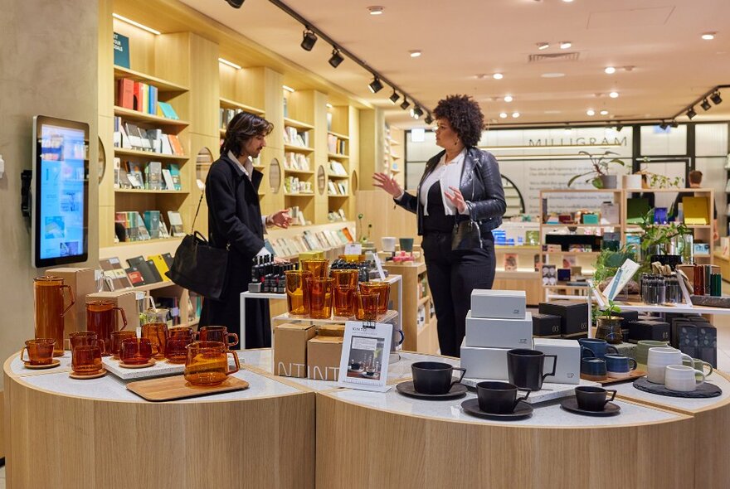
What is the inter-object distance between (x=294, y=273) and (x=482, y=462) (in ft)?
3.43

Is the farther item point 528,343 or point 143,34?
point 143,34

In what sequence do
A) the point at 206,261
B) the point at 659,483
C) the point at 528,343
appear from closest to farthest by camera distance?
the point at 659,483, the point at 528,343, the point at 206,261

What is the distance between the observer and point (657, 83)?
424 inches

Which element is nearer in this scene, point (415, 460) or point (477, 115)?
point (415, 460)

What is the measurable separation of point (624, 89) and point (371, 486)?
10.6m

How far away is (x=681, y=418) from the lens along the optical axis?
1911 millimetres

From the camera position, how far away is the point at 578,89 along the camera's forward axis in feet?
37.3

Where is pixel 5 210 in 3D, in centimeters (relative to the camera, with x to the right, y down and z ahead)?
(-177, -17, 373)

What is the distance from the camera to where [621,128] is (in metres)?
16.4

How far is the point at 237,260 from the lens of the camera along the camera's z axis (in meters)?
3.91

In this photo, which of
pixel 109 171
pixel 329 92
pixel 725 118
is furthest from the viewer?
pixel 725 118

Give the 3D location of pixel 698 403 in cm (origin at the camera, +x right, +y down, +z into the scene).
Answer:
(90, 43, 205)

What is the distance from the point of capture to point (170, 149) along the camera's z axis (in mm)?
6656

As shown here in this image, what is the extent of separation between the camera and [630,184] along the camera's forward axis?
8.63 metres

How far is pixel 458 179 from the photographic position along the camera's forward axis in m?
3.90

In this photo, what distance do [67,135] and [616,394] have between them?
316 cm

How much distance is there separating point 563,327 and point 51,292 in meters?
1.78

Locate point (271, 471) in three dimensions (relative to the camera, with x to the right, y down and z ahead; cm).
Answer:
(-26, 63, 210)

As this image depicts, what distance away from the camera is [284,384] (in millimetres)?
2268

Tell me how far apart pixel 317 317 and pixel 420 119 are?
43.2 ft

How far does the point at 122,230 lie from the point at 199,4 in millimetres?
1998

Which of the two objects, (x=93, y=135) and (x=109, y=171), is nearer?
(x=93, y=135)
